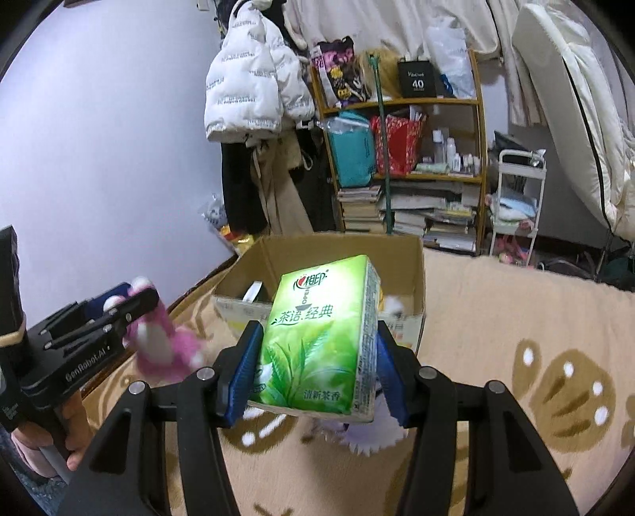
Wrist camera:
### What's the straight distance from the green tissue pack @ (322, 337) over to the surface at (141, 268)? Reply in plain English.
The vector from the green tissue pack @ (322, 337) to the surface at (141, 268) has a length of 121.3 centimeters.

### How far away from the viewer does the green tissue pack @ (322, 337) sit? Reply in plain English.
The photo places the green tissue pack @ (322, 337) at a depth of 9.4 centimeters.

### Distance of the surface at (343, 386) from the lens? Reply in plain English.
The surface at (343, 386) lies at roughly 7.8 centimeters from the camera.

